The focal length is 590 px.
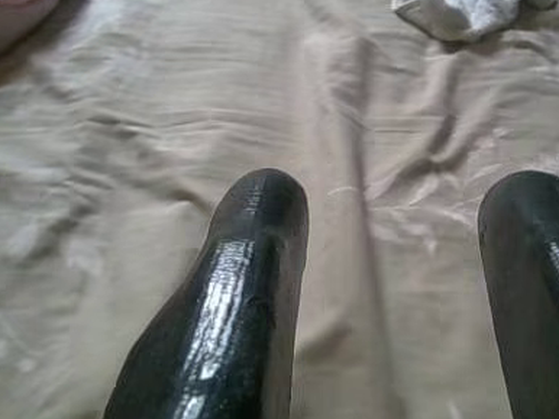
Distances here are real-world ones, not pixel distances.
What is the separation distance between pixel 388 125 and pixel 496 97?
11.8cm

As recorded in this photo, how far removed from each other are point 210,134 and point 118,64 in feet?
0.44

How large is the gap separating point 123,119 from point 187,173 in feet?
0.29

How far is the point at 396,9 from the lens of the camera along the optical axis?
0.62m

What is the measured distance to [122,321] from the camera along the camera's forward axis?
37.4 centimetres

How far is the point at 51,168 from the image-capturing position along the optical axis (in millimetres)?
473

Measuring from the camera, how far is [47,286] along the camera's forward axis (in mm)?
404

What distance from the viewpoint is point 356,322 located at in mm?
371

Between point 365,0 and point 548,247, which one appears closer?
point 548,247

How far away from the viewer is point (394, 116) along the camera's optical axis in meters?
0.51

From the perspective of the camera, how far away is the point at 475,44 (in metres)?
0.59

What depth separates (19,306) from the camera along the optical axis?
1.295 feet

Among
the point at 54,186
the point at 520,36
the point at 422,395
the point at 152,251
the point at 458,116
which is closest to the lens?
the point at 422,395

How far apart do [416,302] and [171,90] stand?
29.8 centimetres

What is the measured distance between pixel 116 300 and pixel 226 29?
0.33 m

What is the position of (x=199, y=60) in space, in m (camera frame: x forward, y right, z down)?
(0.569, -0.077, -0.145)

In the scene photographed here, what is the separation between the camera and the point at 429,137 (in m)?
0.49

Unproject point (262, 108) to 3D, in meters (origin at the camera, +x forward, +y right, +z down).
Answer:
(0.523, -0.014, -0.091)

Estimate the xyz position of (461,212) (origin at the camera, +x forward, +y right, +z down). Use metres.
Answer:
(0.440, 0.141, 0.003)

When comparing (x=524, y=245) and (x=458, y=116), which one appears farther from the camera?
(x=458, y=116)

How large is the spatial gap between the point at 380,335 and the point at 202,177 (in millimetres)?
189

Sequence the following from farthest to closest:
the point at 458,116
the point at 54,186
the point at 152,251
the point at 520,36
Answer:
1. the point at 520,36
2. the point at 458,116
3. the point at 54,186
4. the point at 152,251
